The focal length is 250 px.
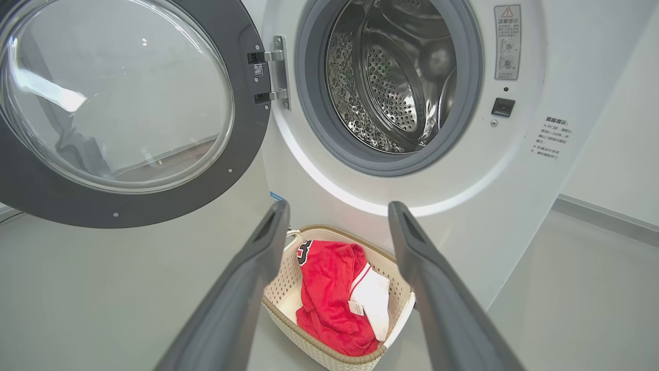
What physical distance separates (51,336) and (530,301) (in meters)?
1.066

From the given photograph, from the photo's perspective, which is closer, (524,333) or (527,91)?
(527,91)

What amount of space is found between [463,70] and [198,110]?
377 millimetres

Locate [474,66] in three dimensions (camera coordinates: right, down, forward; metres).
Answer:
(0.176, -0.168, 0.298)

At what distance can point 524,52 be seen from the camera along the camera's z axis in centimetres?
26.4

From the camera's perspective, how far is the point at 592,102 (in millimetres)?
238

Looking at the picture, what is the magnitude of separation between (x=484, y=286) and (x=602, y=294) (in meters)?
0.438

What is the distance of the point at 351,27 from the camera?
25.84 inches

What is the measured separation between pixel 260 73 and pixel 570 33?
0.432 metres

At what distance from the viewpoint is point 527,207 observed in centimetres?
32.2

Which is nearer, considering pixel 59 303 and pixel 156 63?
pixel 156 63

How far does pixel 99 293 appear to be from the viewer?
58.5 cm

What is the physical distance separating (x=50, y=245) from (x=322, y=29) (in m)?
0.955

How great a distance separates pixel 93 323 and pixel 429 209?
736 mm

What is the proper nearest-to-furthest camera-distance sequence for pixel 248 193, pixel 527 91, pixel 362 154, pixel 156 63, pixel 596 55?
pixel 596 55, pixel 527 91, pixel 156 63, pixel 362 154, pixel 248 193

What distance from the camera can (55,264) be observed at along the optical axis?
0.651 m

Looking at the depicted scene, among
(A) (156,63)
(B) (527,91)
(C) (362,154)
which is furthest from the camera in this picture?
(C) (362,154)

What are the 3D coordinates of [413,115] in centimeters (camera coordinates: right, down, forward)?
(25.1, -26.8, 74.4)

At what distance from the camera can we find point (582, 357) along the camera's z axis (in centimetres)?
46.6

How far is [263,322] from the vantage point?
0.536 metres

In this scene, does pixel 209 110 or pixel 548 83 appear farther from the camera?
pixel 209 110

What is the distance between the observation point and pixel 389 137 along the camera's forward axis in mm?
739

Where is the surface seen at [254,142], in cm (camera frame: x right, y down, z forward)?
(-14.9, -12.5, 50.2)
